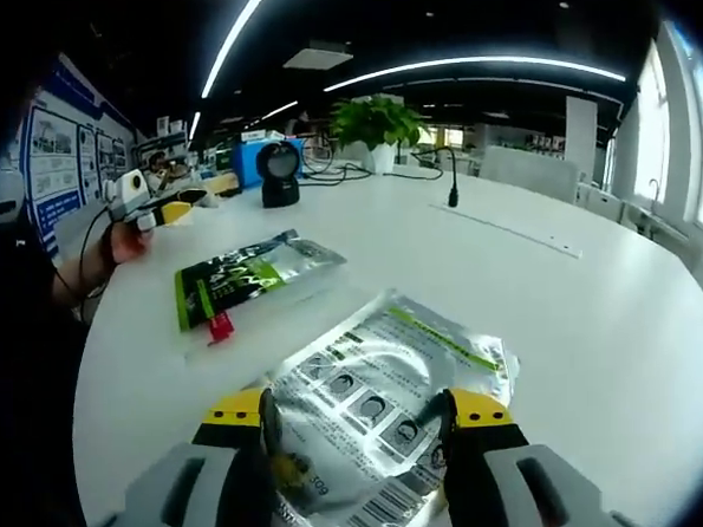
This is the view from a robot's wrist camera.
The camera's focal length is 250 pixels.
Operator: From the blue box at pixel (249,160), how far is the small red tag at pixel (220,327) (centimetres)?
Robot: About 70.8 cm apart.
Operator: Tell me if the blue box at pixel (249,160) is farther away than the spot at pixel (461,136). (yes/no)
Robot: no
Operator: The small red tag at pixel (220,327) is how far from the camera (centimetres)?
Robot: I'd estimate 15.7 cm.
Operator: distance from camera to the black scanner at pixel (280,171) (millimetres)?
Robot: About 472 mm.
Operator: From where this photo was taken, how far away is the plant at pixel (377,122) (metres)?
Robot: I'd estimate 0.782 m.
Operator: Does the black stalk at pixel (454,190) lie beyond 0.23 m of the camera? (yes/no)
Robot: yes
